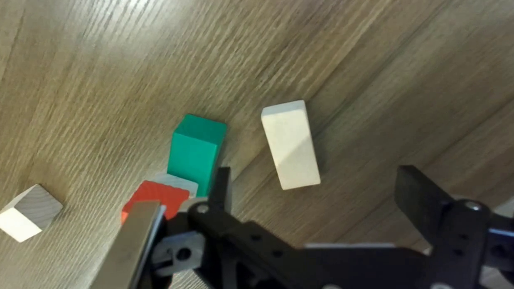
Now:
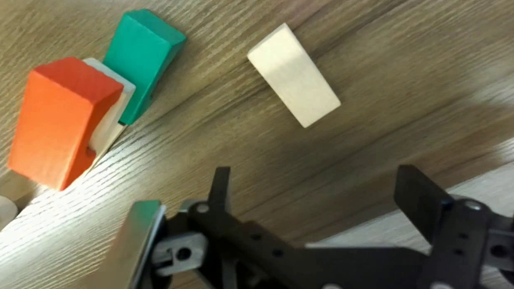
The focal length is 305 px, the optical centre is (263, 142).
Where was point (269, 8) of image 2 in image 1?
[289, 80]
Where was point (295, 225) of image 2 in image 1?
hidden
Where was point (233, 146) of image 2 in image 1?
[293, 200]
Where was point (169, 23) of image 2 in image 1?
[209, 117]
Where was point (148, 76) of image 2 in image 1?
[205, 173]
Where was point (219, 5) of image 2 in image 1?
[246, 92]
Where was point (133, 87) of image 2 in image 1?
[196, 186]
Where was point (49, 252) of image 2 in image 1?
out of view
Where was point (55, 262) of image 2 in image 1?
out of view
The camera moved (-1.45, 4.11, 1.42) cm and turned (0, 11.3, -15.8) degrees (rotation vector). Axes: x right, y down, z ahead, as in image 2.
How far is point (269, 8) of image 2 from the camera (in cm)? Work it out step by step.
Same point in image 1: (289, 80)
Lens distortion: small
With the camera's turn undone = (289, 80) rotated by (0, -11.3, 15.8) degrees = (245, 81)
Parallax in y = 81 - 8 = 73 px
Pixels from centre = 81 - 142 = -61 px
Depth = (focal length * move down - pixels from centre * move ahead) / parallax = (305 * 4.11 - (-61) * 1.42) / 73 = (1253.55 - (-86.62)) / 73 = 1340.17 / 73 = 18.4 cm
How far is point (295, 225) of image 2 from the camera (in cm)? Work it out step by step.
Same point in image 1: hidden, so can't triangulate
Depth by eye ~ 26.0 cm
